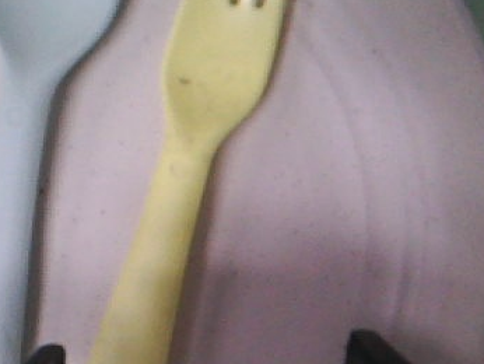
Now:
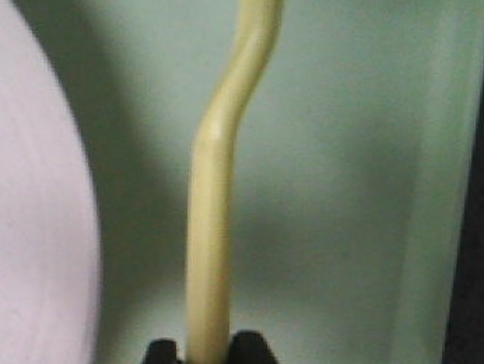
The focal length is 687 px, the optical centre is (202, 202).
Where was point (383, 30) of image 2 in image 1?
out of view
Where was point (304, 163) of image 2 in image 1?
out of view
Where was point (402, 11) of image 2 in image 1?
out of view
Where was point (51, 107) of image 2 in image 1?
out of view
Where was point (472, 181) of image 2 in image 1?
out of view
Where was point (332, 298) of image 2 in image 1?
out of view
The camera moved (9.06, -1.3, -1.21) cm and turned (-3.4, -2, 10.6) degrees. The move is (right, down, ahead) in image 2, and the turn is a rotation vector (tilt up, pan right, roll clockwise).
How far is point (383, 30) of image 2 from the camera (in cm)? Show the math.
In image 1: out of view, so can't triangulate
Depth ≈ 16.3 cm
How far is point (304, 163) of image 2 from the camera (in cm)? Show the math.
In image 1: out of view, so can't triangulate
Depth ≈ 16.7 cm
